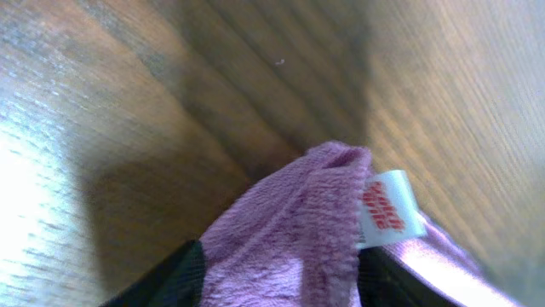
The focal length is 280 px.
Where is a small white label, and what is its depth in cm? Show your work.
Position in the image: (390, 223)
Endpoints: (375, 175), (392, 243)
Apparent size = √((392 - 375)² + (243 - 175)²) = 70 px
Physical size ≈ 2.3 cm
Depth = focal length × physical size / apparent size = 280 × 2.3 / 70 = 9.2 cm
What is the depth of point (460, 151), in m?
0.183
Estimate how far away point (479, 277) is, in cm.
23.4
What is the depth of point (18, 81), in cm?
7.2
